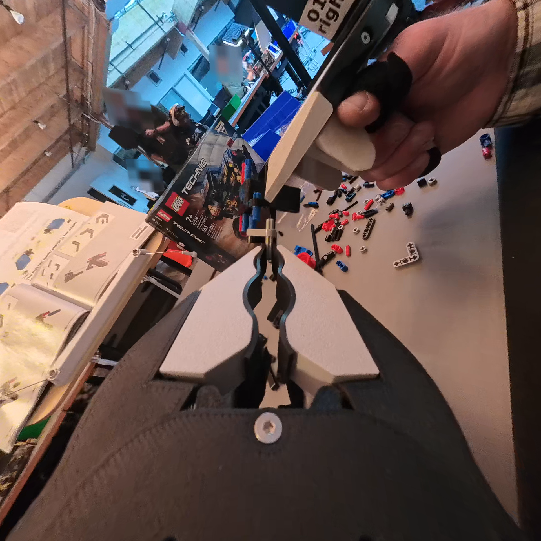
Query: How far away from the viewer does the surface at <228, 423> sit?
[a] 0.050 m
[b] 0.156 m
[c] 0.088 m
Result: [a] 0.050 m
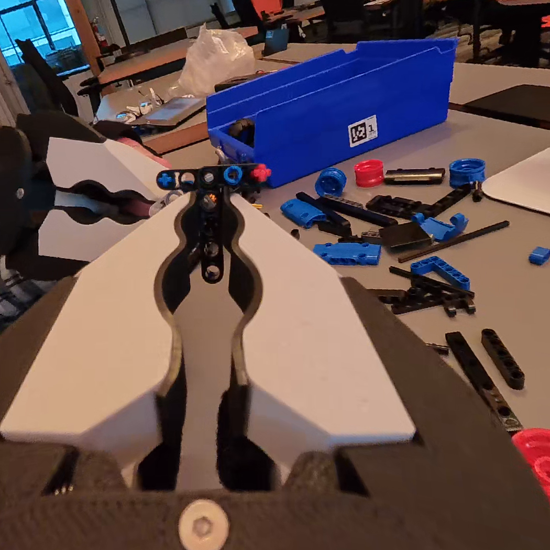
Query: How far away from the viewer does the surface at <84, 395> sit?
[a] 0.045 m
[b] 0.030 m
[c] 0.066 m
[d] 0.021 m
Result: [c] 0.066 m
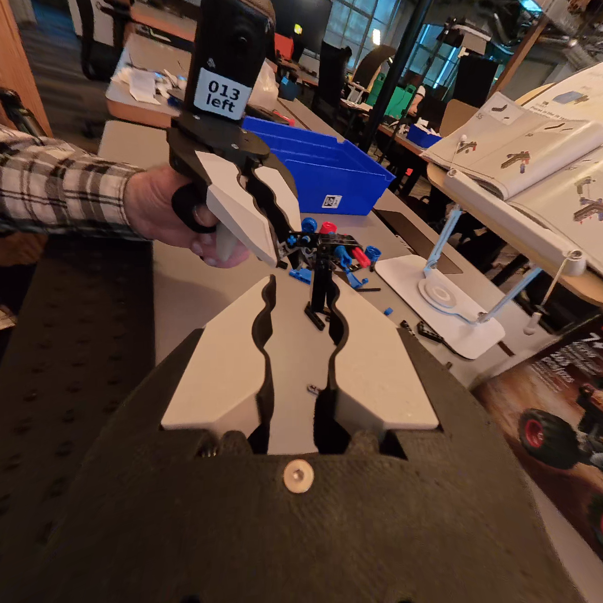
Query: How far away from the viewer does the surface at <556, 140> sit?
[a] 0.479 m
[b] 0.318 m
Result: [b] 0.318 m
